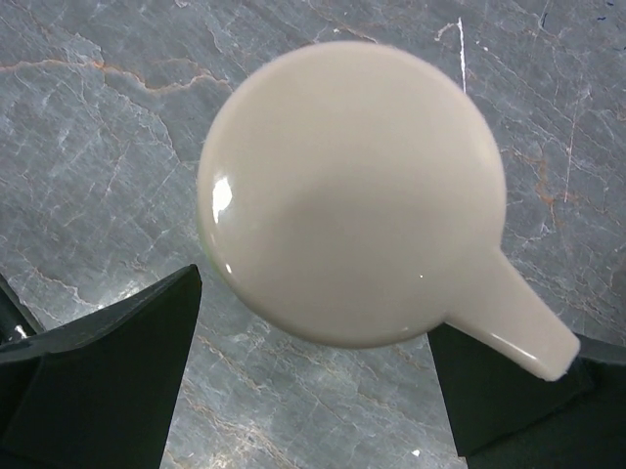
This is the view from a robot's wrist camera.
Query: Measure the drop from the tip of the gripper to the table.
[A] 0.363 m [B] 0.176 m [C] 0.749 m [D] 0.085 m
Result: D
